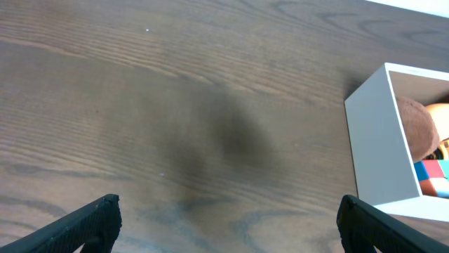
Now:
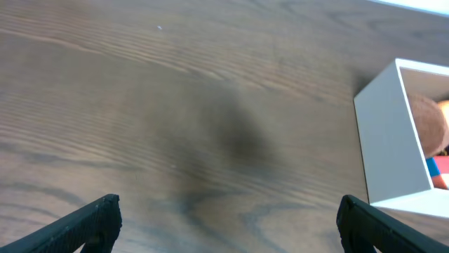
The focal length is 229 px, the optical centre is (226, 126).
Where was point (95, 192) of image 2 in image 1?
[80, 204]
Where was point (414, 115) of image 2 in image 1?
[403, 119]
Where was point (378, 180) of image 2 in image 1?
[368, 185]
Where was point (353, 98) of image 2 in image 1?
[344, 101]
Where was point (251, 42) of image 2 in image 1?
[241, 44]
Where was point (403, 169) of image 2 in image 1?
[393, 175]
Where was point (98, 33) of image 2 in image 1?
[83, 36]
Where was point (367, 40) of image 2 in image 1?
[358, 41]
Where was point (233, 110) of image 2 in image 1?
[223, 115]
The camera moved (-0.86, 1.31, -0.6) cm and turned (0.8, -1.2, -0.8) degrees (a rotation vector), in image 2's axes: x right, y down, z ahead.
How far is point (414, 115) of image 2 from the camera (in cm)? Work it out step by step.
Same point in image 1: (403, 119)
Lens distortion: small
With the camera's turn undone = (403, 119) rotated by (-0.8, 1.2, 0.8) degrees = (411, 125)
Parallax in y = 125 - 115 = 10 px
Pixels from centre = 125 - 126 = -1 px
Depth = (focal length * move down - pixels from centre * move ahead) / parallax = (229 * 1.31 - (-1) * (-0.6)) / 10 = (299.99 - 0.6) / 10 = 299.39 / 10 = 29.9 cm
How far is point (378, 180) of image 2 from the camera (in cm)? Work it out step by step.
Same point in image 1: (368, 185)
Lens distortion: small
With the camera's turn undone = (368, 185) rotated by (-0.8, 1.2, 0.8) degrees = (374, 191)
Parallax in y = 191 - 180 = 11 px
Pixels from centre = 191 - 126 = 65 px
Depth = (focal length * move down - pixels from centre * move ahead) / parallax = (229 * 1.31 - 65 * (-0.6)) / 11 = (299.99 - (-39)) / 11 = 338.99 / 11 = 30.8 cm
